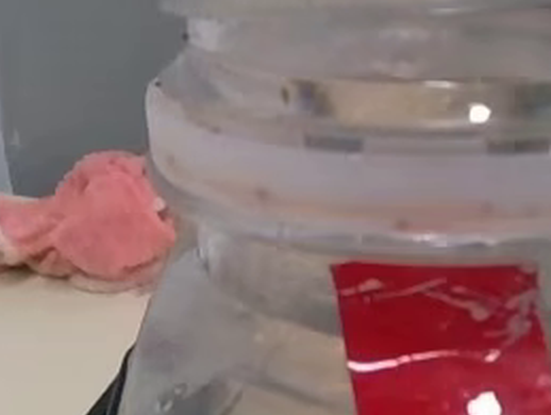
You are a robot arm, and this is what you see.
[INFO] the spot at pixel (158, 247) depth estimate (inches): 23
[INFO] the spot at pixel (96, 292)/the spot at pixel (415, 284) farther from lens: spot at pixel (96, 292)
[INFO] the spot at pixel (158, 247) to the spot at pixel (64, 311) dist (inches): 3
